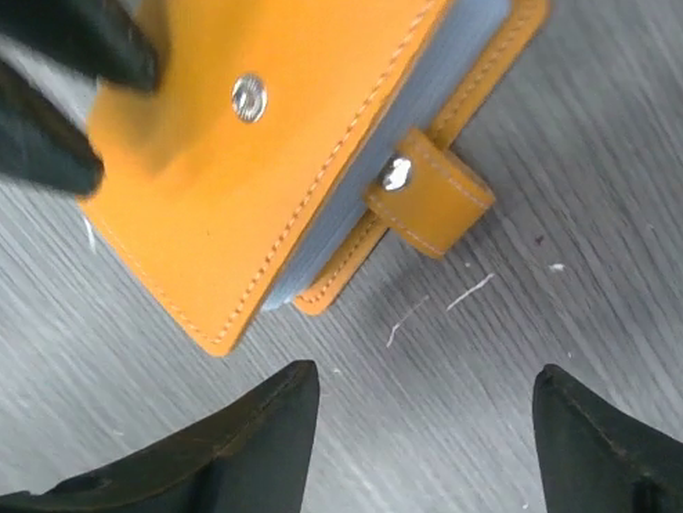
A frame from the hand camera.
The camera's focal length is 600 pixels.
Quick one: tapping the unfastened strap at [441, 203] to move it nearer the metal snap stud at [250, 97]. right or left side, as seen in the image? Right
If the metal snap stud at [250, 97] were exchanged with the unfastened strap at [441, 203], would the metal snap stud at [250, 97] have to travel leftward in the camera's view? No
